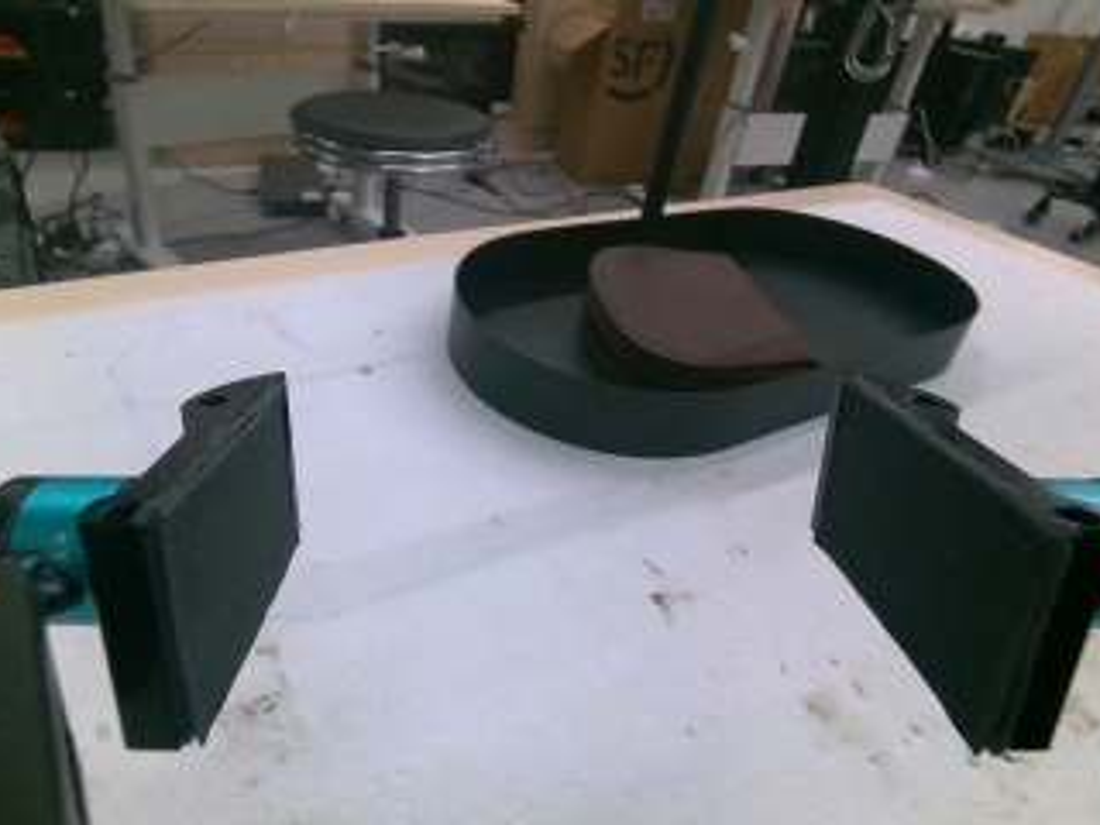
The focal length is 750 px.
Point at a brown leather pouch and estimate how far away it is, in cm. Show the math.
Pixel: (692, 331)
Endpoints: (590, 312), (789, 326)
Size in pixels = √((789 - 590)² + (326 - 312)²) = 199 px
True size ≈ 8.8 cm
Depth = focal length · true size / size in pixels = 750 · 8.8 / 199 = 33.2 cm
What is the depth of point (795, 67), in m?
2.710
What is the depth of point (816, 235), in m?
0.463
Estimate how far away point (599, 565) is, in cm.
23.7
